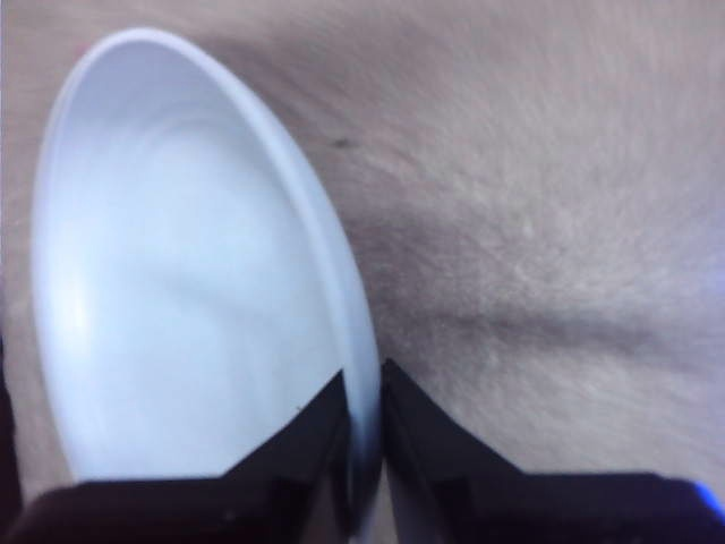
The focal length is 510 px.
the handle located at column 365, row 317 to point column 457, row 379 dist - No handle visible
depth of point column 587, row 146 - 156mm
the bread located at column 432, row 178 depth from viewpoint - Not visible
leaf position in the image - Not in frame
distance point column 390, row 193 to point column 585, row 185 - 63mm
